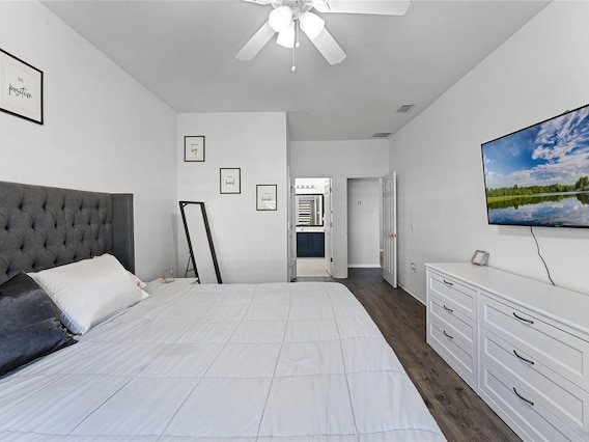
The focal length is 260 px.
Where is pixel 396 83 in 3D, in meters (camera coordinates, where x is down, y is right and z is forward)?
(-1.51, 1.13, 2.87)

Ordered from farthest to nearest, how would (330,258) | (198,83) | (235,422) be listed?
(330,258) > (198,83) > (235,422)

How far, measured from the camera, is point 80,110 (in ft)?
6.82

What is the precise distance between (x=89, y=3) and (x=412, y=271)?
465cm

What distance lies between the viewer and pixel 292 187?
5.00 m

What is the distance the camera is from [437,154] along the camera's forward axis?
3352 millimetres

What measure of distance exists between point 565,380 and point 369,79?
2786 mm

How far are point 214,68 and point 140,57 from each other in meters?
0.64

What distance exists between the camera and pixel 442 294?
7.73ft

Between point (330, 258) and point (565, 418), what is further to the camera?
point (330, 258)

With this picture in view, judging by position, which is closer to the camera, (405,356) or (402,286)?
(405,356)

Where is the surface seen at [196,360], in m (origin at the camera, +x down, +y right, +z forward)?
(0.59, -0.41, 1.11)

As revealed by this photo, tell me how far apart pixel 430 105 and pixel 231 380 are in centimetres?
387

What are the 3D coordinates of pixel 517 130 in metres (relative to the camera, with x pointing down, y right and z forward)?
(-0.72, 1.78, 2.07)

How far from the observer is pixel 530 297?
5.14ft

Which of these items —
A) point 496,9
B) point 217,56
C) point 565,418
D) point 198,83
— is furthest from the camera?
point 198,83

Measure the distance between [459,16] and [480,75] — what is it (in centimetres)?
86

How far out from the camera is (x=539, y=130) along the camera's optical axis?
174 cm

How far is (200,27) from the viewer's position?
200cm

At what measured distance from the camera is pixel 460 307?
2.08m

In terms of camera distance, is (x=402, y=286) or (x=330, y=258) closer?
(x=402, y=286)

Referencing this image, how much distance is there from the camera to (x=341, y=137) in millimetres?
5001

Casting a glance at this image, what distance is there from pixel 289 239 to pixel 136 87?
2.79m
